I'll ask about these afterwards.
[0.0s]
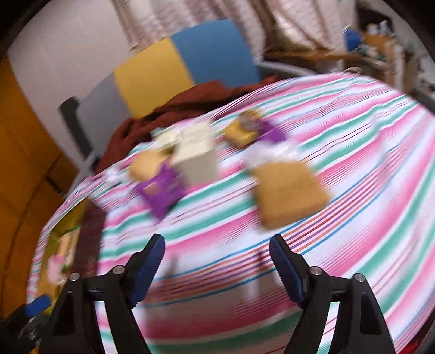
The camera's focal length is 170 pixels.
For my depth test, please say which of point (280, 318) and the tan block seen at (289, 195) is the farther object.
The tan block seen at (289, 195).
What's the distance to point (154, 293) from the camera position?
Approx. 0.150 m.
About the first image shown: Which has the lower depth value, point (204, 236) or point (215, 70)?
Point (204, 236).
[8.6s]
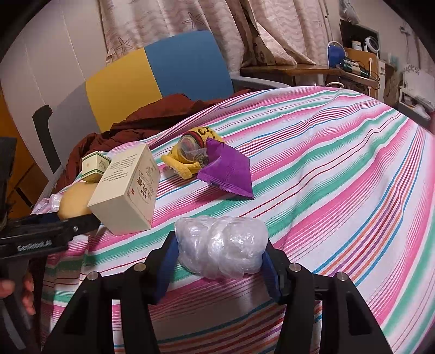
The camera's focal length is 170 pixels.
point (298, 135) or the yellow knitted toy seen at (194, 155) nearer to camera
The yellow knitted toy seen at (194, 155).
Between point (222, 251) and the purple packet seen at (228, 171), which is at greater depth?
The purple packet seen at (228, 171).
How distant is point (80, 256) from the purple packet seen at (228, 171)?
Approx. 0.203 m.
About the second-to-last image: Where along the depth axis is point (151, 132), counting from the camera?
Approx. 0.483 m.
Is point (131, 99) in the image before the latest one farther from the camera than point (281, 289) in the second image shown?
Yes.
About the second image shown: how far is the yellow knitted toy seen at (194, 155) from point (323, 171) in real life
Approx. 0.142 m.
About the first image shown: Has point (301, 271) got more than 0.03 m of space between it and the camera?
Yes.
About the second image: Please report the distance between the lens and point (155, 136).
Approx. 0.324 m.
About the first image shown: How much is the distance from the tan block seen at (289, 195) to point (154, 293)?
Approx. 0.174 m.
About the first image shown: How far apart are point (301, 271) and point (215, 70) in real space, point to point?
Approx. 0.959 m.
